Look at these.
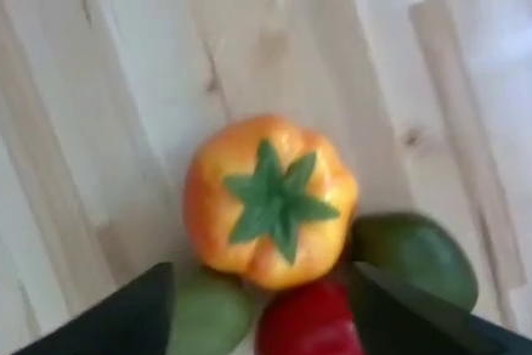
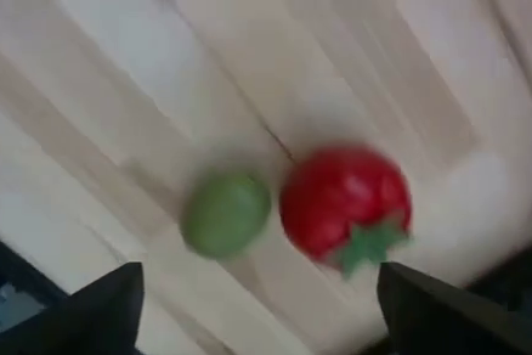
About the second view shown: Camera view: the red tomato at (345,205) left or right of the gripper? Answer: right
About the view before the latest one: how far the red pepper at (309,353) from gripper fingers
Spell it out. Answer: eight centimetres
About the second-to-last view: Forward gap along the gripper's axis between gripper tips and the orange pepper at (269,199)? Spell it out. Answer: six centimetres
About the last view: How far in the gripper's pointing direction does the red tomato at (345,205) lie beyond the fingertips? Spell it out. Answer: nine centimetres
